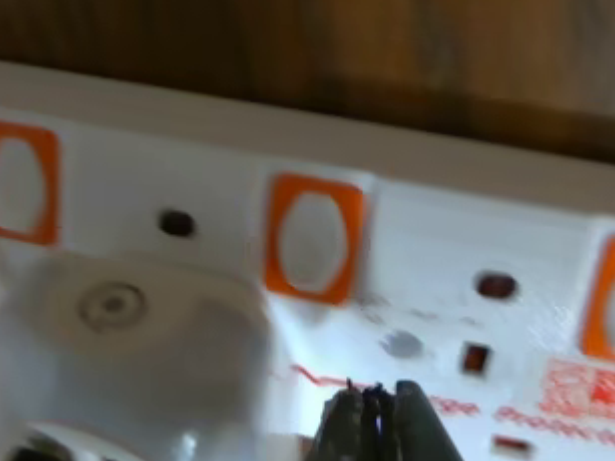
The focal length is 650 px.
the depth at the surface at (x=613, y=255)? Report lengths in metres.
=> 0.099
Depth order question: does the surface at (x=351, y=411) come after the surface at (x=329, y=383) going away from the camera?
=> Nope
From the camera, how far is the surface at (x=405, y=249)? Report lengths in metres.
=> 0.107
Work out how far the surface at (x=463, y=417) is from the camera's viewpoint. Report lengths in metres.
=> 0.126
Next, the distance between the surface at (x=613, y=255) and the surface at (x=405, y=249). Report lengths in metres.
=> 0.033
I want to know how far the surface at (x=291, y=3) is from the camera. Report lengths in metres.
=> 0.111
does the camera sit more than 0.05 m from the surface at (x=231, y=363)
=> Yep
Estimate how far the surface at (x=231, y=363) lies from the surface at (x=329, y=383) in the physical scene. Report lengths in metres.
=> 0.031
